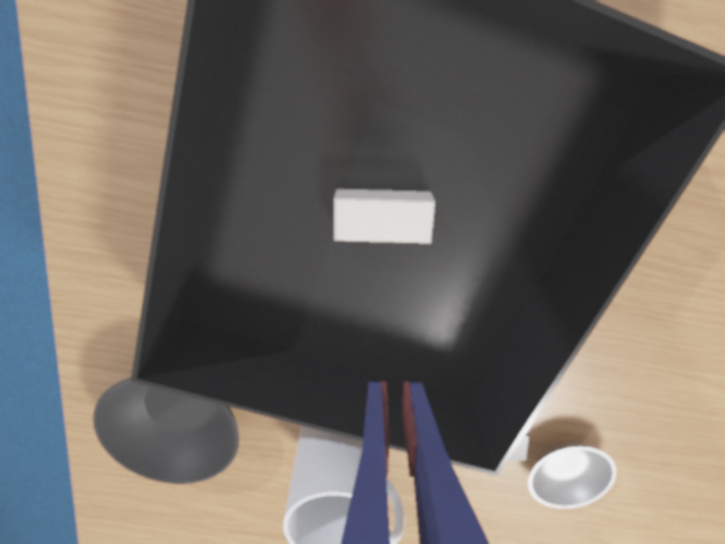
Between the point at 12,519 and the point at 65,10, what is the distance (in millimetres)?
1769

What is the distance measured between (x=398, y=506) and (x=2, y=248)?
1108 mm

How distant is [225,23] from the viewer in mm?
275

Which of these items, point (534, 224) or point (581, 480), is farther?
point (581, 480)

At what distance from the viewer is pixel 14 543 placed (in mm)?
1488

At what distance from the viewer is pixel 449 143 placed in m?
0.331

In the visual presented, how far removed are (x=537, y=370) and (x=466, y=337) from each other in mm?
75

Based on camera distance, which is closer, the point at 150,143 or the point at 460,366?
the point at 150,143

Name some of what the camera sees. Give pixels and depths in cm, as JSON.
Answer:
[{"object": "block", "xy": [383, 216], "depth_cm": 32.6}, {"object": "mug", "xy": [327, 476], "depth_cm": 36.1}, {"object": "bowl", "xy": [164, 434], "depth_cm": 44.9}, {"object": "bin", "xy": [451, 116], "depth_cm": 32.3}]

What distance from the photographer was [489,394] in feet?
1.325

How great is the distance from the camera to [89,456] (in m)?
0.472

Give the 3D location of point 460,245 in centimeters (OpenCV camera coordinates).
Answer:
(8.1, -2.2, 36.5)

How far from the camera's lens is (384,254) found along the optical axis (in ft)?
1.211

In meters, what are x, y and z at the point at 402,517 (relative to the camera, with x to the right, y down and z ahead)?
(0.038, 0.234, 0.421)

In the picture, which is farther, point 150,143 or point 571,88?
point 150,143

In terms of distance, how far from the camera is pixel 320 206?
1.155 feet

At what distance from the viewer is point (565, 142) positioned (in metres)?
0.330

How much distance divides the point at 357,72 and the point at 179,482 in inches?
15.98
